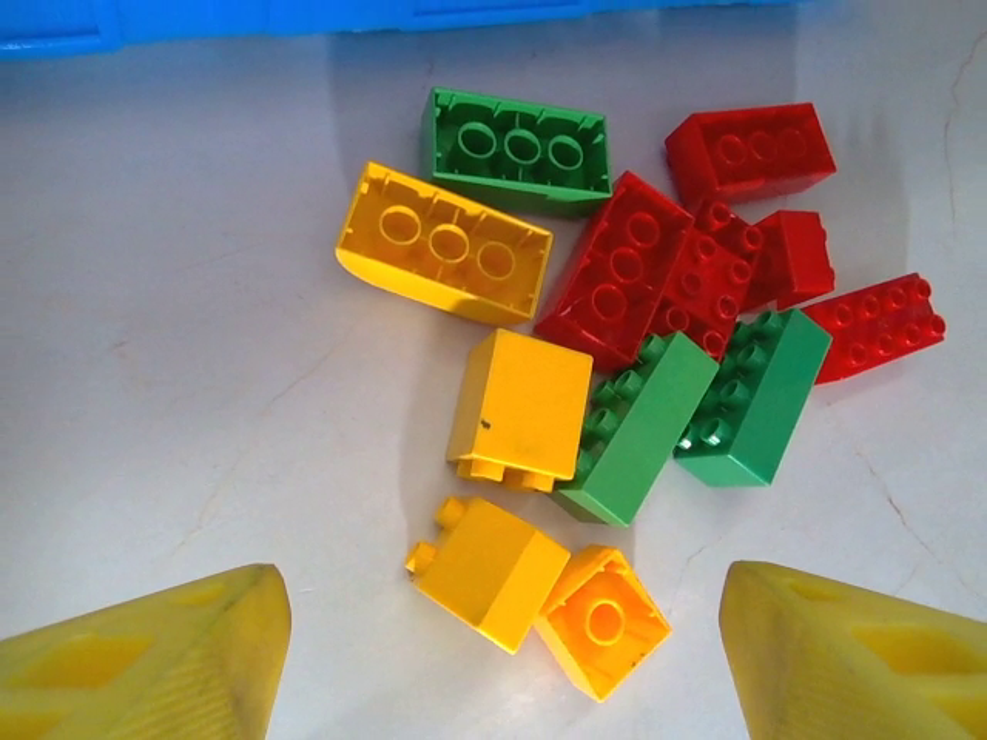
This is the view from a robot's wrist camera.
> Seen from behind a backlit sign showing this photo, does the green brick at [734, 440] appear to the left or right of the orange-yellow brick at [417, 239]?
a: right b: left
b
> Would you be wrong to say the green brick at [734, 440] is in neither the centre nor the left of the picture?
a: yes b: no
b
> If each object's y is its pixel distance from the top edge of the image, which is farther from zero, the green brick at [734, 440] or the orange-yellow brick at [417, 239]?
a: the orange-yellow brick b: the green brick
b
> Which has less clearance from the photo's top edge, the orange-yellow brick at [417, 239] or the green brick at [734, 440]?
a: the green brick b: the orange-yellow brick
b
